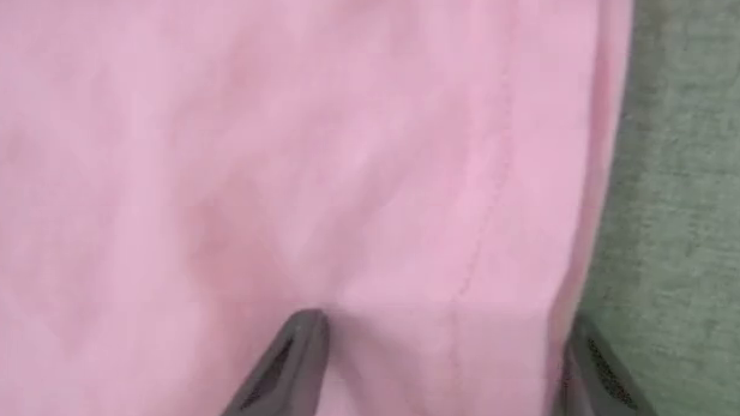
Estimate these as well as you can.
1. Estimate the camera's range to the point at (x=85, y=231). Give it in mm.
122 mm
2. How far off is the point at (x=256, y=384) from the point at (x=143, y=237) in mm?
43 mm
3. Which of the two, the point at (x=728, y=269) or the point at (x=143, y=237), is further from the camera?
the point at (x=143, y=237)
4. How far does the point at (x=269, y=373) lie from the point of view of this shot in mm?
90 mm
5. What distance is the point at (x=256, y=384) from the camera at in mm?
87 mm
6. how far apart the point at (x=269, y=373) and the point at (x=728, y=269)
Give it in mm.
70 mm
7. Tell me the distance between the point at (x=527, y=90) and the point at (x=525, y=411). Give it in mm.
50 mm
8. How far back from the lens is the point at (x=527, y=90) in mm?
92 mm
